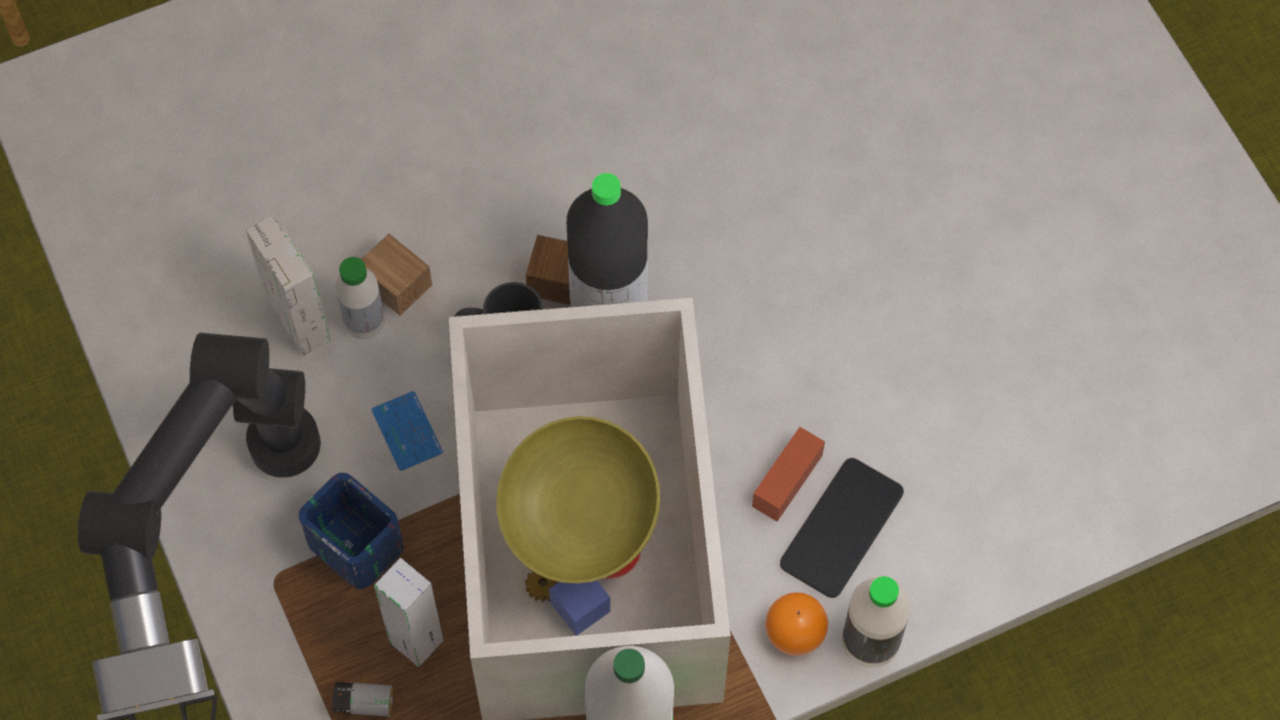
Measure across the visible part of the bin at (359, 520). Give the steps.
Actual size ≈ 9.1 cm
Edges: (324, 561), (378, 499)
Size in the image = √((378 - 324)² + (561 - 499)²) = 82 px
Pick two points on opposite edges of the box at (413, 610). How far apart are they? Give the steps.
Actual size ≈ 5.9 cm
Edges: (383, 619), (435, 605)
Size in the image = √((435 - 383)² + (619 - 605)²) = 54 px
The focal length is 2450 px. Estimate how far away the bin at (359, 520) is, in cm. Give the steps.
Distance = focal length × actual size / size in the image = 2450 × 9.1 / 82 = 271.9 cm
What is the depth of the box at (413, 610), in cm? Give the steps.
Distance = focal length × actual size / size in the image = 2450 × 5.9 / 54 = 267.7 cm
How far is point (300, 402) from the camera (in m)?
2.656
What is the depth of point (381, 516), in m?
2.678
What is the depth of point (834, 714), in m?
3.499
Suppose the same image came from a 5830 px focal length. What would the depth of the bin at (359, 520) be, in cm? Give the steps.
Distance = focal length × actual size / size in the image = 5830 × 9.1 / 82 = 647.0 cm
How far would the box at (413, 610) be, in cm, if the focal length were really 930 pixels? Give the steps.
Distance = focal length × actual size / size in the image = 930 × 5.9 / 54 = 101.6 cm
